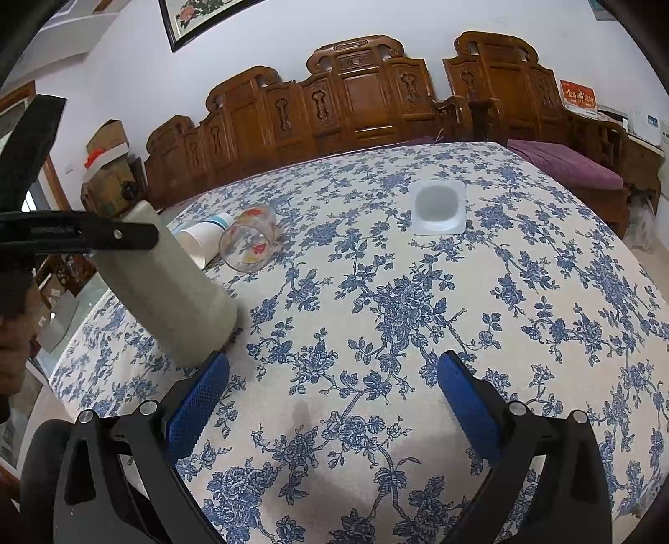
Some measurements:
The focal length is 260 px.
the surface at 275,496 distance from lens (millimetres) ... 114
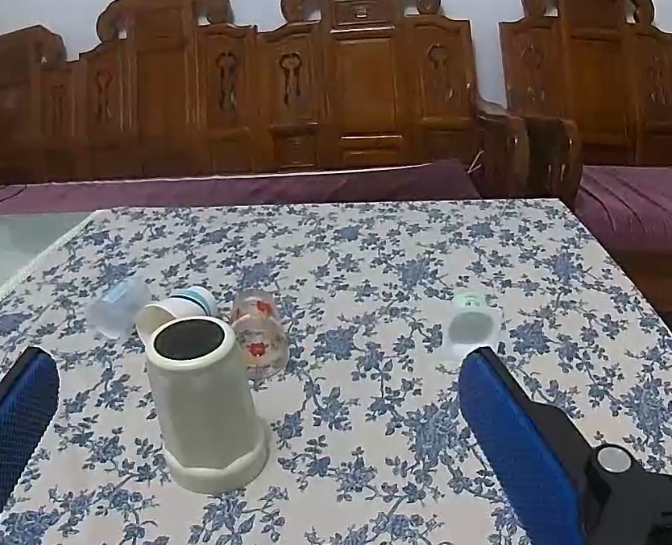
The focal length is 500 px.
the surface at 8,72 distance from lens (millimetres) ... 1598
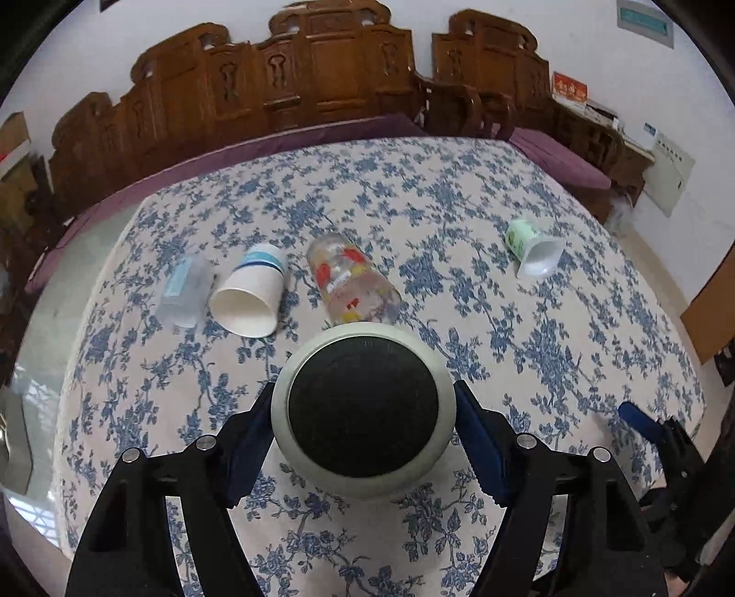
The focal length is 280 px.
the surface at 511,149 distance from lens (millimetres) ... 594
